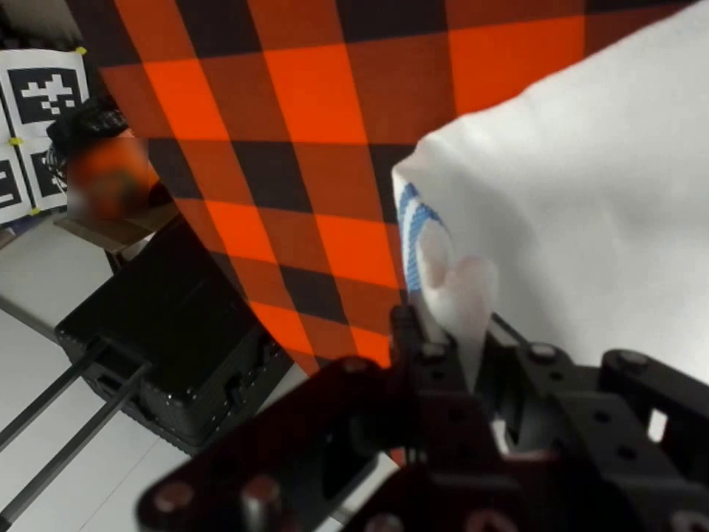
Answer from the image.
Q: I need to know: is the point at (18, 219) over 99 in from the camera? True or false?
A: false
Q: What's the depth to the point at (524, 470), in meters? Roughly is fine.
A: approximately 0.09 m
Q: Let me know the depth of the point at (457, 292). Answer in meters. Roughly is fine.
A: approximately 0.15 m
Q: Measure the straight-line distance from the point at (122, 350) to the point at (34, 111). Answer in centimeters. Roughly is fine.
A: approximately 77 cm
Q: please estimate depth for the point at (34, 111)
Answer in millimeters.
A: approximately 1427 mm
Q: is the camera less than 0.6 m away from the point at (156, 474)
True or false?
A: false
